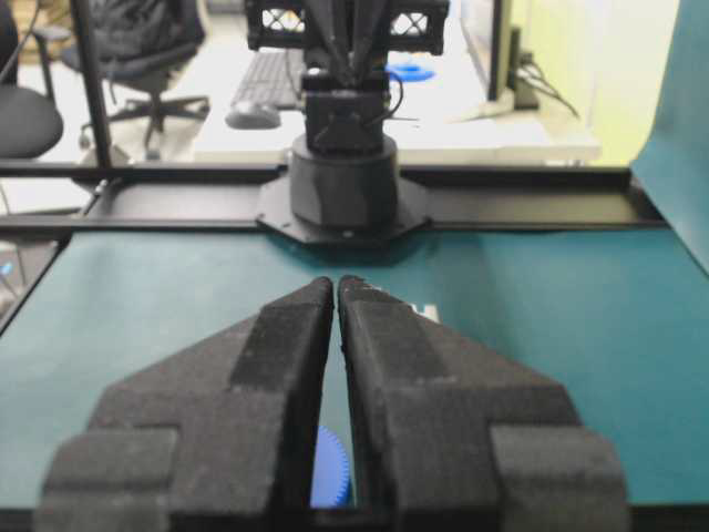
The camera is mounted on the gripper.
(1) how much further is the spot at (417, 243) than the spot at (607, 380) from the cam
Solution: 20.2 cm
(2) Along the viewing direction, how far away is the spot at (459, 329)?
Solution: 65.2 cm
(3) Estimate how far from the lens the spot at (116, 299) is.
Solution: 68.8 cm
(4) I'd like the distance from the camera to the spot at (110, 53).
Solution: 284.3 cm
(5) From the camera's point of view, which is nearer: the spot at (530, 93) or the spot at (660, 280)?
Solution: The spot at (660, 280)
